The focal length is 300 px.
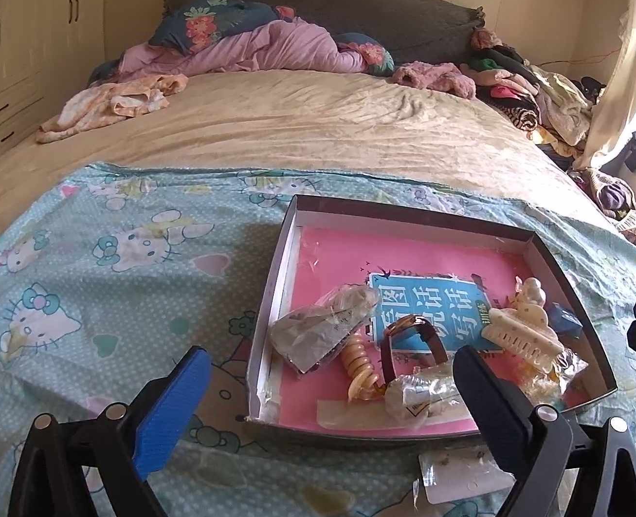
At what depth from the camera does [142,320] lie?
21.5 centimetres

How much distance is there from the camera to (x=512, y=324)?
0.200m

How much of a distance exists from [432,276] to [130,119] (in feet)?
2.650

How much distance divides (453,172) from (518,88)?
1.288m

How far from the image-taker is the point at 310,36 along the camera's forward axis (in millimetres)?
1090

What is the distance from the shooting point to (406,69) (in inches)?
44.00

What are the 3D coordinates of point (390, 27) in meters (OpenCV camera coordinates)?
(0.428, -1.439, 1.420)

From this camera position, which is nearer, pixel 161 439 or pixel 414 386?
pixel 161 439

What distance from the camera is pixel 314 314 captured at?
18.8 cm

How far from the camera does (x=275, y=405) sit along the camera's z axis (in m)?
0.175

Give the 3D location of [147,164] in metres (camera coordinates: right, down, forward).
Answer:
(-0.274, -0.153, 0.411)

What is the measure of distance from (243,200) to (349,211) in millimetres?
126

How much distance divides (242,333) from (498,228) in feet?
0.983

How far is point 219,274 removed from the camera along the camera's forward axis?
0.250 metres

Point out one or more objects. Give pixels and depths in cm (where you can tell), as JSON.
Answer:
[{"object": "tray", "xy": [282, 269], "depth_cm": 25.0}, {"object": "blue card", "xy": [428, 310]}, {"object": "cartoon-print sheet", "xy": [102, 269], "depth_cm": 23.7}, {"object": "watch", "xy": [411, 342], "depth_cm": 22.1}, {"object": "coiled tie", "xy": [360, 364]}]

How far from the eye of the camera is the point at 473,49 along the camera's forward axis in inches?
54.76

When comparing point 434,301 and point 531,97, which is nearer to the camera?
point 434,301
